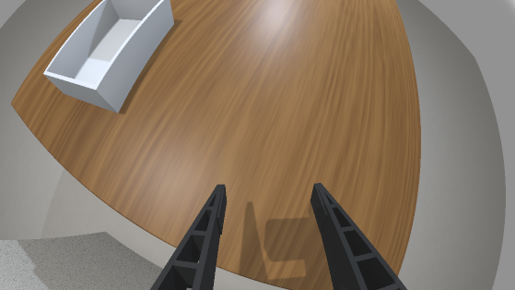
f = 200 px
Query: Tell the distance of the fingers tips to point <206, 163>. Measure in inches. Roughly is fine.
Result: About 4 inches
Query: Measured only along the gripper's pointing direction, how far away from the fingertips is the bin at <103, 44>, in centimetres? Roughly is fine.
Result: About 17 centimetres
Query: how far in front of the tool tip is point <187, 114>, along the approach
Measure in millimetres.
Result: About 109 millimetres
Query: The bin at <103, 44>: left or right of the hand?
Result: Left
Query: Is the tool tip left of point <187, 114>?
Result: No
